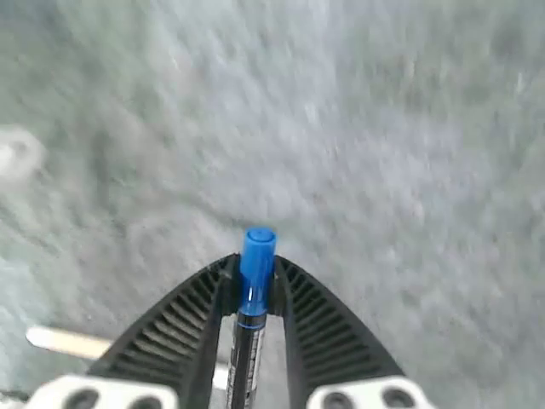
- nearer to lens (the blue cap at [256, 256] / pixel [169, 174]): the blue cap at [256, 256]
- larger camera distance pixel [479, 227] or pixel [9, 360]: pixel [9, 360]
- pixel [245, 211] camera depth: 0.23 meters
